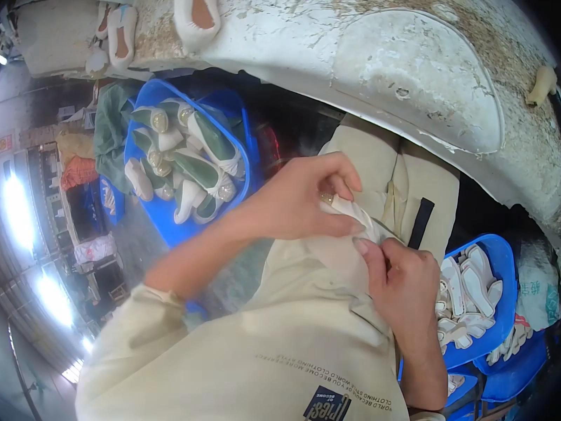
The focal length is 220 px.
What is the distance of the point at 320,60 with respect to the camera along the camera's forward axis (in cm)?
19.5

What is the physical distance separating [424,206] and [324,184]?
0.559ft

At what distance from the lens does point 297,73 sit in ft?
0.771

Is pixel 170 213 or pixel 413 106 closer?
pixel 413 106

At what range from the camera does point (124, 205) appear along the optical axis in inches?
80.64

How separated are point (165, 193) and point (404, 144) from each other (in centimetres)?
85.5

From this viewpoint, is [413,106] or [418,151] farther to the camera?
[418,151]

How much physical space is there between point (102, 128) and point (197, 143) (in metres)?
0.684

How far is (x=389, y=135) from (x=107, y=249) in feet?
12.249

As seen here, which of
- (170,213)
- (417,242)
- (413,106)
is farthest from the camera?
(170,213)

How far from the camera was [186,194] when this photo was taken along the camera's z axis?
67.4 cm

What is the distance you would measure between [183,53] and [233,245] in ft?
1.079

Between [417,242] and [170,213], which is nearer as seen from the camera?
[417,242]

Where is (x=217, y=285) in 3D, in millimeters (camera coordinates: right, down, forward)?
(-475, 578, 1534)

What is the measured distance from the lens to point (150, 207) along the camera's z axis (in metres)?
0.801

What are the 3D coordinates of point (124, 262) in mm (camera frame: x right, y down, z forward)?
(-2398, 806, 2638)

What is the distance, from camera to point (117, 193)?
1.994 metres

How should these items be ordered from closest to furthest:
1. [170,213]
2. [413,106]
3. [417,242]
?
[413,106] → [417,242] → [170,213]

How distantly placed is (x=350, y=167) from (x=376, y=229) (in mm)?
82

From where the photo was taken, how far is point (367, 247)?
22.7cm

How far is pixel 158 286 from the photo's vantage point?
0.271m

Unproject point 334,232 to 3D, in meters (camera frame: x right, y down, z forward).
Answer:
(0.056, 0.022, 0.220)

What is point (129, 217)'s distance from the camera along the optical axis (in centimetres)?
208.3
